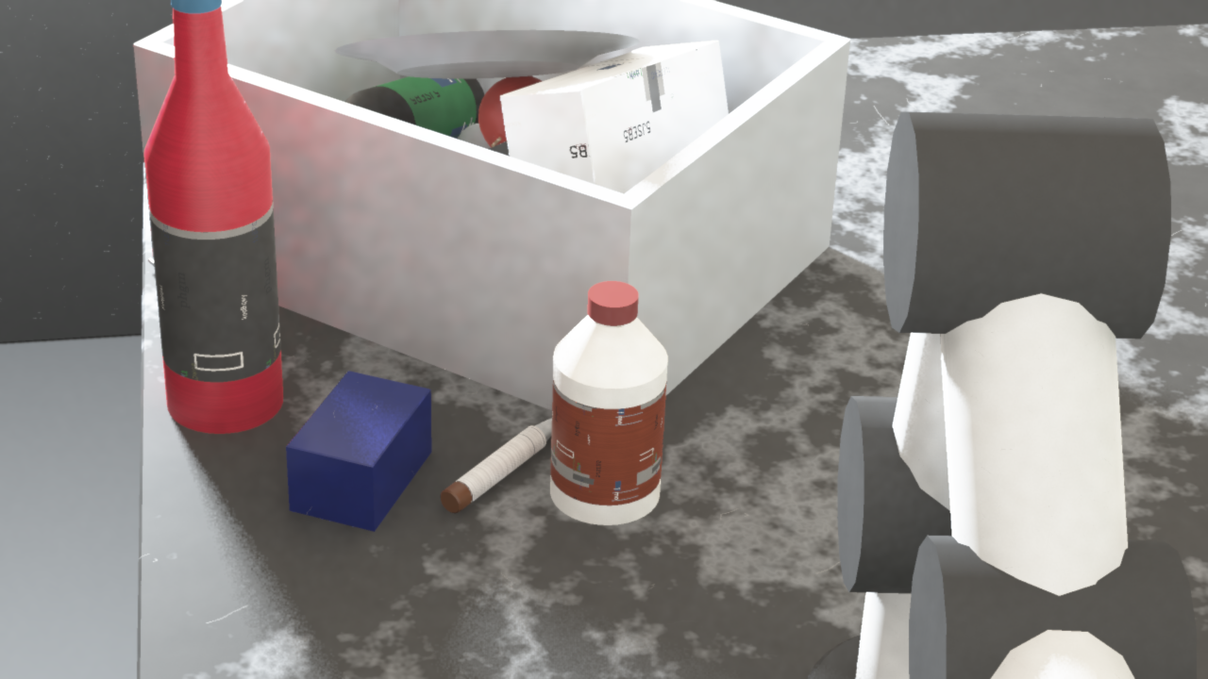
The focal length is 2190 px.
**How far is the marker at (495, 467) from where the picture was taken? [feet]**
around 4.5 feet

**Okay, the point at (260, 594) versus the point at (493, 101): which one's closer to the camera?**
the point at (260, 594)

**Please tell me whether the bottle at (213, 239) or the point at (330, 26) is farther from the camera.**
the point at (330, 26)

